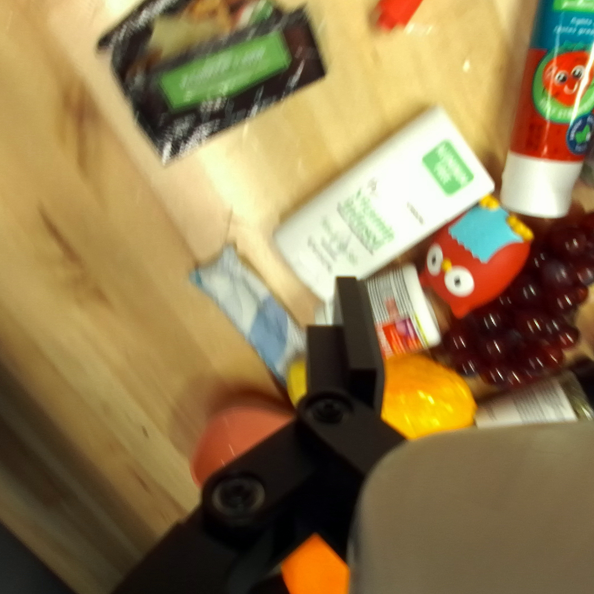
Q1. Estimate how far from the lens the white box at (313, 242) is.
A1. Approximately 33.1 centimetres.

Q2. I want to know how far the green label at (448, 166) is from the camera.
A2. Approximately 30.1 centimetres.

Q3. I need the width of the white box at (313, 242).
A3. Approximately 5.6 centimetres.

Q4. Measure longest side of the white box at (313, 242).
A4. Approximately 11.5 centimetres.

